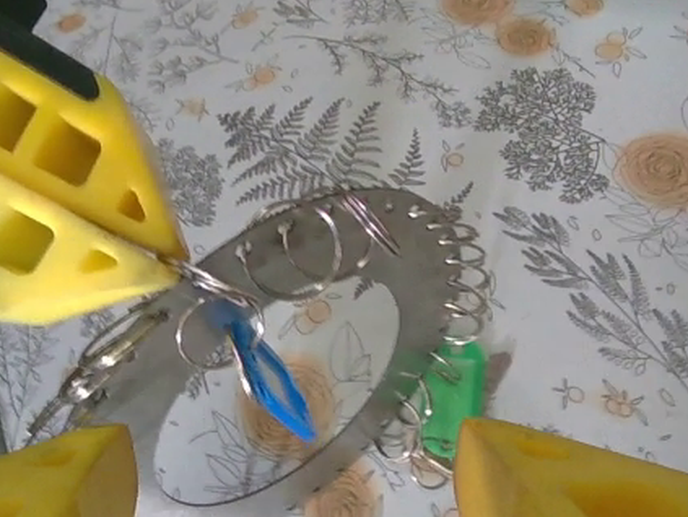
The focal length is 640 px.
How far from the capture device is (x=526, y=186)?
0.970ft

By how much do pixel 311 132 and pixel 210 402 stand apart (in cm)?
14.8

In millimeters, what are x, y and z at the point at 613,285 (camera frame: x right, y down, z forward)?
(108, 10, 265)

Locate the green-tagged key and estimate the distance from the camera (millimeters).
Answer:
[461,391], 243 millimeters

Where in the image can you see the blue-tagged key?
[270, 379]

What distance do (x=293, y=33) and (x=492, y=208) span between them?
170mm

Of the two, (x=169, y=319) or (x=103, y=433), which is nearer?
(x=103, y=433)

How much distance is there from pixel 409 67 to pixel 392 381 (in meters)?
0.18

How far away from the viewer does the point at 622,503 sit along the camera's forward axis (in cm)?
7.7

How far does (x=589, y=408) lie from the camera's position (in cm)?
24.3

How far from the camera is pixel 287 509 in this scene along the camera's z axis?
0.24 meters

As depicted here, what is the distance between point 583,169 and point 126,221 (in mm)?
234

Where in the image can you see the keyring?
(370, 221)

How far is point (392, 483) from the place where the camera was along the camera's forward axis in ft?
0.79

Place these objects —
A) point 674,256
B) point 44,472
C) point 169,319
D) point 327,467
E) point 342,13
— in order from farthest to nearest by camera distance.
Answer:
point 342,13 → point 674,256 → point 327,467 → point 169,319 → point 44,472

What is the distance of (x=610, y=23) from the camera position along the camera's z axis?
0.34 metres

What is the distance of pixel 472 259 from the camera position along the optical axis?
27.8 cm

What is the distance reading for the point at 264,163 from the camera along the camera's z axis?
12.84 inches

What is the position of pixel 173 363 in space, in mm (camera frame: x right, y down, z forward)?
(-39, 24, 145)

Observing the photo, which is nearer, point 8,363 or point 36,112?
point 36,112
